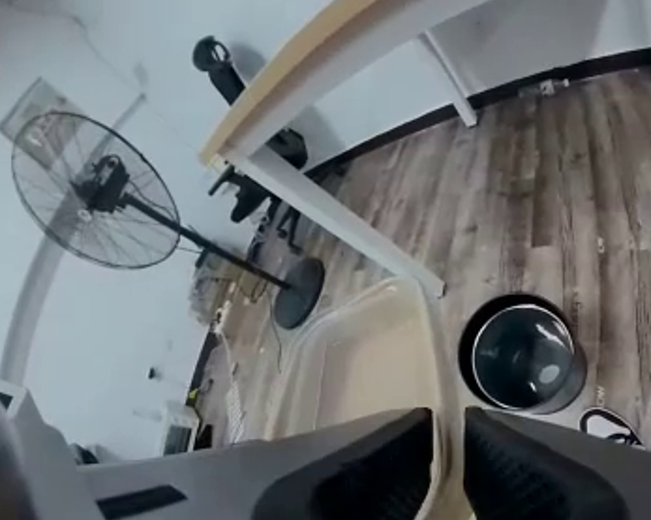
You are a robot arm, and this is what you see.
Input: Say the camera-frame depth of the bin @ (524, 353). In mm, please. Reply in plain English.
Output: 396 millimetres or so.
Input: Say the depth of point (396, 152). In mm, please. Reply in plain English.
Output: 1149 millimetres or so.
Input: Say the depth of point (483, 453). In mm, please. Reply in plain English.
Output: 75 millimetres or so.
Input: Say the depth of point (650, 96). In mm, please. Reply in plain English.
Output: 335 millimetres or so.
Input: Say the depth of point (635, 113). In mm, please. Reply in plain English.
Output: 365 millimetres or so.
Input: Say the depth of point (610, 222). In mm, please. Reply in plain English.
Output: 360 millimetres or so.
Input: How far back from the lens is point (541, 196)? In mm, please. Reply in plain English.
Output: It's 525 millimetres away.
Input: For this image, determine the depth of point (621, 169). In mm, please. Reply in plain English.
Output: Somewhere near 367 millimetres.
